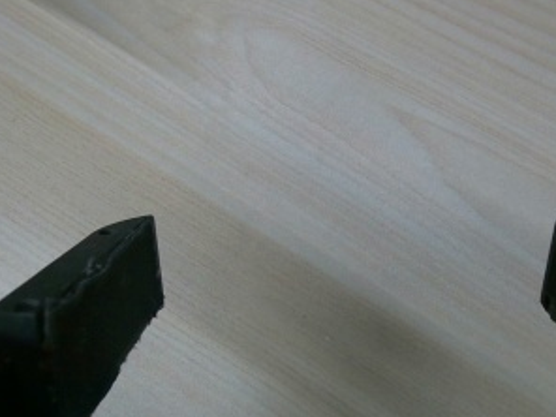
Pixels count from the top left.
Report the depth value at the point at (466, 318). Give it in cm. 13.9 cm from the camera.
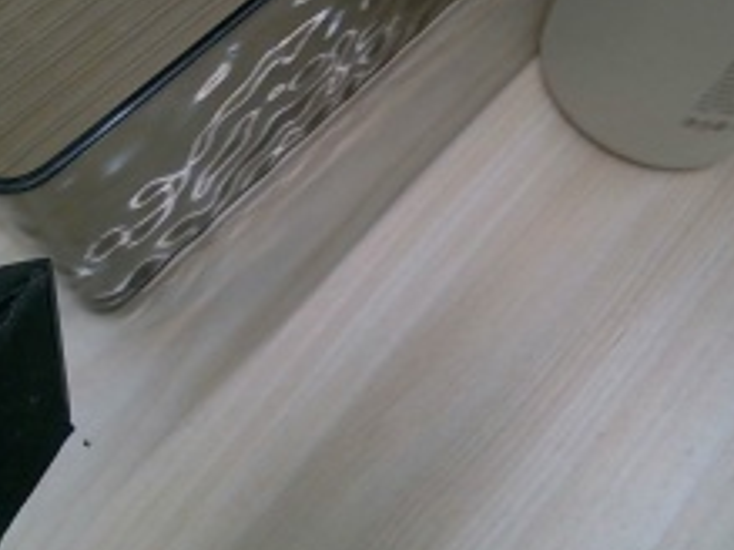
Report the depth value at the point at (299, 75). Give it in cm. 19.2 cm from the camera.
